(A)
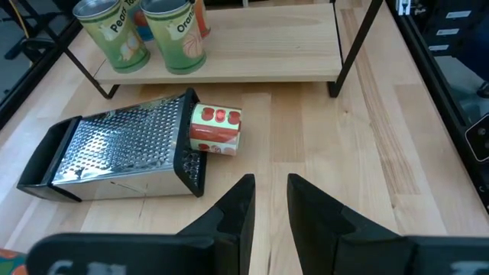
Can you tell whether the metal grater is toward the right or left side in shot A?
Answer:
Left
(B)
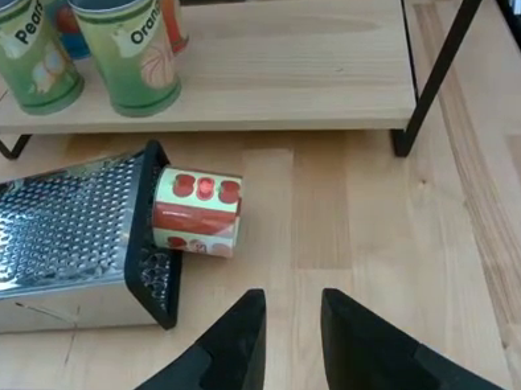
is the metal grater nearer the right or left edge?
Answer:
Left
